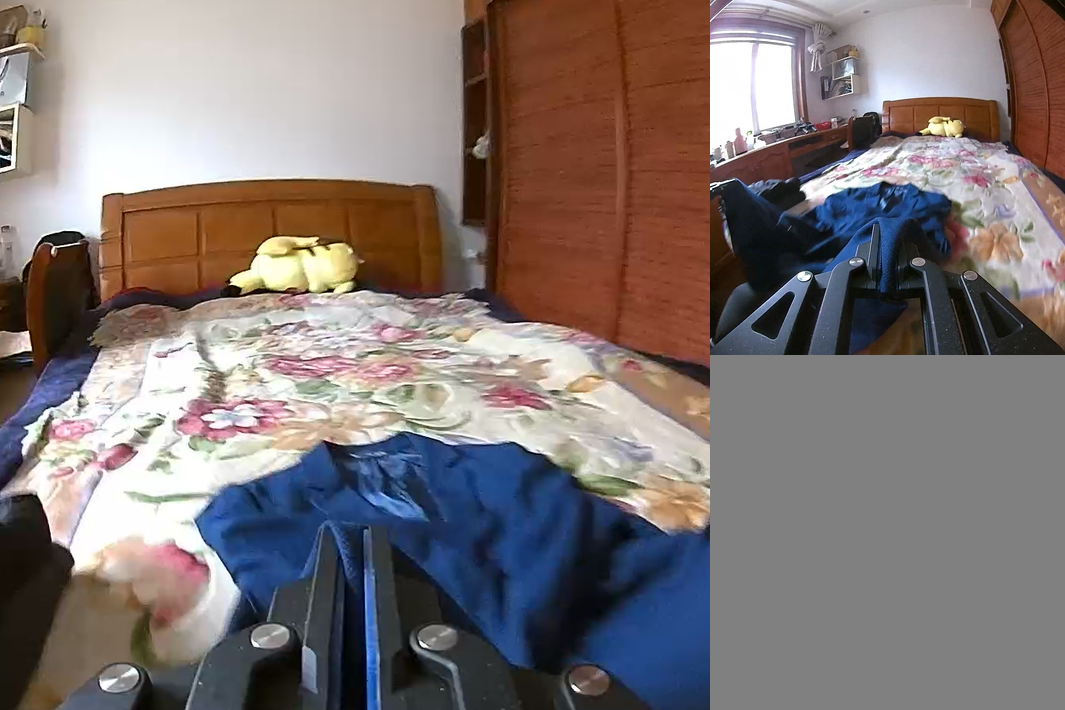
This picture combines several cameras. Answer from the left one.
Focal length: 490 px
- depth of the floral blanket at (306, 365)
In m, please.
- 1.114 metres
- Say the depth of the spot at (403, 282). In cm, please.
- 206.4 centimetres
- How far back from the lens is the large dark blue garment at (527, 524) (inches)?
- 14.6 inches
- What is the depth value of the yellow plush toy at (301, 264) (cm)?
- 171.6 centimetres
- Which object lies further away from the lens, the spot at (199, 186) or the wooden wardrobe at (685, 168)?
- the spot at (199, 186)
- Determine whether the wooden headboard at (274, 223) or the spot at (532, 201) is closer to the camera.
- the spot at (532, 201)
